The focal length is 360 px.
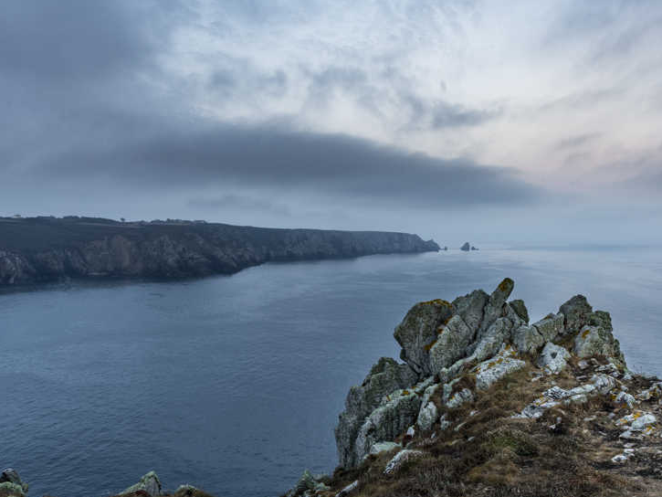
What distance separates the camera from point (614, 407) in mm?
14530

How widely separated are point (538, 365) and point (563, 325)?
29.6 feet

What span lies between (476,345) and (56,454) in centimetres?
5289

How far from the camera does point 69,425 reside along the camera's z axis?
180ft

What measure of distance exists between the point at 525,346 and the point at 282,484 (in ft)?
105

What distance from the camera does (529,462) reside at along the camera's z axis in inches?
445

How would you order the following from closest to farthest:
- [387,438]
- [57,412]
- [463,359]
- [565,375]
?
[565,375]
[387,438]
[463,359]
[57,412]

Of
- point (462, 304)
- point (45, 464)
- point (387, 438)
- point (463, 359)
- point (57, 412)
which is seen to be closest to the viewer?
point (387, 438)

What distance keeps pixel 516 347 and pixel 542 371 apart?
5280 mm

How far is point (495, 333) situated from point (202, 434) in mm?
43665

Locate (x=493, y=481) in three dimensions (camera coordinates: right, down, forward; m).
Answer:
(5.07, 7.33, 10.18)

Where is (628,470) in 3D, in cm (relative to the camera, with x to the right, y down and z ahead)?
(945, 711, 993)

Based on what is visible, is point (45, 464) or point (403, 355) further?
point (45, 464)

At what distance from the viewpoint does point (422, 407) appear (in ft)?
68.7

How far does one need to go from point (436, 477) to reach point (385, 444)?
8065 mm

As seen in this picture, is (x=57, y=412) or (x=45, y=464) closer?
(x=45, y=464)

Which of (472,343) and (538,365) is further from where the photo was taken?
(472,343)

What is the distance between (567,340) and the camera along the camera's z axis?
26541mm

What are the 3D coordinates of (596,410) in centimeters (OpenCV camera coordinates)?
(1210, 750, 1457)

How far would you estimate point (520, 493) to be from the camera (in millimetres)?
9037

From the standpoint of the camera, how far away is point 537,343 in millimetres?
25698

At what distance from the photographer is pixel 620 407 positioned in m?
14.3

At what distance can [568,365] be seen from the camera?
2050 cm
